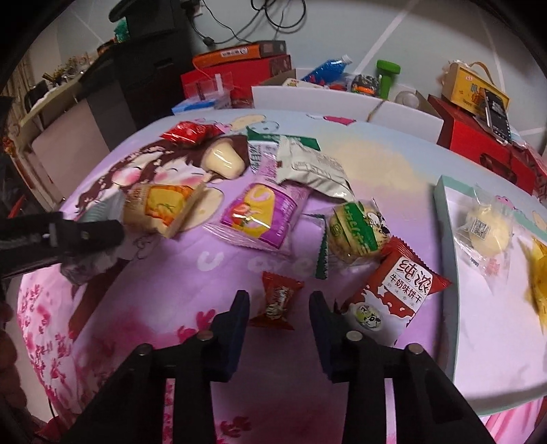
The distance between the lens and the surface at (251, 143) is 8.0 in.
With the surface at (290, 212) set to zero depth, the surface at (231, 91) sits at 13.0 in.
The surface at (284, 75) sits 19.3 in from the camera.
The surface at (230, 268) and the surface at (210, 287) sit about 0.8 in from each other.
